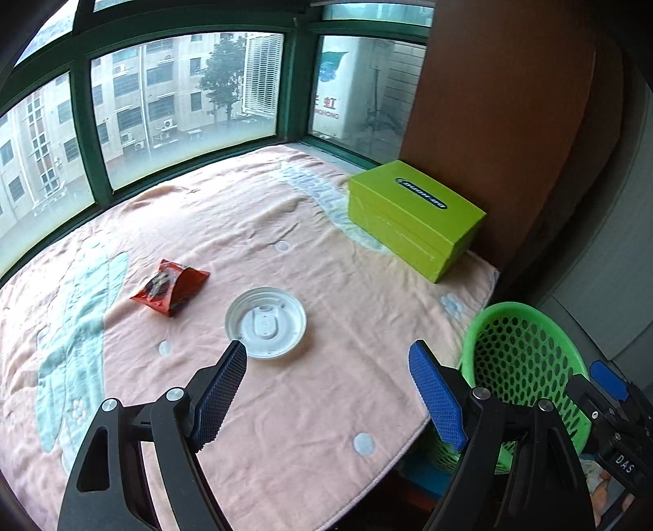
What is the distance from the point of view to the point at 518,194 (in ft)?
1.057

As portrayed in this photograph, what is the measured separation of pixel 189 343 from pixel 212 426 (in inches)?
9.15

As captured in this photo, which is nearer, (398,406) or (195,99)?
(398,406)

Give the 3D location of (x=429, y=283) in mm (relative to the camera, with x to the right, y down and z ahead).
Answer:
(163, 8, 373)

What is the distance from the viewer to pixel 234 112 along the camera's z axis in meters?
0.596

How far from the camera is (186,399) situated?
69mm

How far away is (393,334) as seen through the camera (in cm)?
30.5

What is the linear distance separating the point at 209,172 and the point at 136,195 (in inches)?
8.18

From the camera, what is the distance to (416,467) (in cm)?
34.1

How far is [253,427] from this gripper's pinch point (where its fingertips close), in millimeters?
159

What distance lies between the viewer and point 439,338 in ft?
0.997

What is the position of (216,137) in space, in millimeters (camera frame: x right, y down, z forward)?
(-324, -419, 611)

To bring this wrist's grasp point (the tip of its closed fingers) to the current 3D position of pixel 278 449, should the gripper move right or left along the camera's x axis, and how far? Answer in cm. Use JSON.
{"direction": "left", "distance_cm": 4.6}

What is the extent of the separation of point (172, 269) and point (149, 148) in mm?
454

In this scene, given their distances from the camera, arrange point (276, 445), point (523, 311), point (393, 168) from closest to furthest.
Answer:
point (276, 445) < point (523, 311) < point (393, 168)

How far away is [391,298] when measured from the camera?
1.128 feet

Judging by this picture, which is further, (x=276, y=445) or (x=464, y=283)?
(x=464, y=283)

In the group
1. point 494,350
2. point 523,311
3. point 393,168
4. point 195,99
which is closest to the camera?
point 523,311

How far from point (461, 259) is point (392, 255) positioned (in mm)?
138

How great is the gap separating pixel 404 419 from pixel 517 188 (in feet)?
1.312

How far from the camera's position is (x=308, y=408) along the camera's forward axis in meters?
0.235

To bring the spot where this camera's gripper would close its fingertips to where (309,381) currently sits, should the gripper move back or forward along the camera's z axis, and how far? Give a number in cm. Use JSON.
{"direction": "forward", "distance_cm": 12.5}

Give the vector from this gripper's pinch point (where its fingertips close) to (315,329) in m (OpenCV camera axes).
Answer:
(-0.013, 0.027, 0.170)

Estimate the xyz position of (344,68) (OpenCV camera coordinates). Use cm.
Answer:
(7.1, -81.6, 72.2)

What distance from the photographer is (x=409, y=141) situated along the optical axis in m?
0.425

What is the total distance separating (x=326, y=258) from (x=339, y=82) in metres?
0.843
